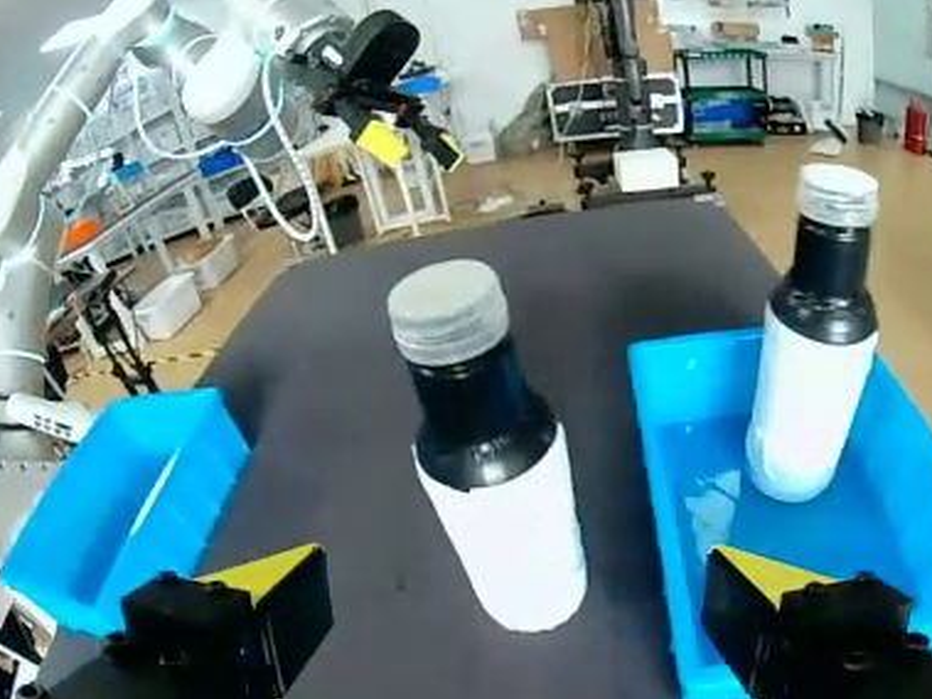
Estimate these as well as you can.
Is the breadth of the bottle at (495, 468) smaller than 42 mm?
No.

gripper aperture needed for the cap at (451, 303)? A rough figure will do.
40 mm.

